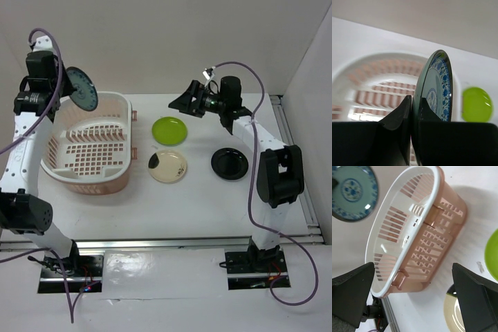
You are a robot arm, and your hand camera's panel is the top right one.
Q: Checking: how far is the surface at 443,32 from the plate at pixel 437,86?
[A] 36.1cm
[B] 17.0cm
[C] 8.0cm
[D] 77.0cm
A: A
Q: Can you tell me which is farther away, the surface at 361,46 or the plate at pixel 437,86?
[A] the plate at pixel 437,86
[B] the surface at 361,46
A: B
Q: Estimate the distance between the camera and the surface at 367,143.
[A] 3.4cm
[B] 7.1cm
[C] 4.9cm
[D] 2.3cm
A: A
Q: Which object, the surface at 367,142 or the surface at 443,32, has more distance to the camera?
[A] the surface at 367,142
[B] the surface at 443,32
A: B
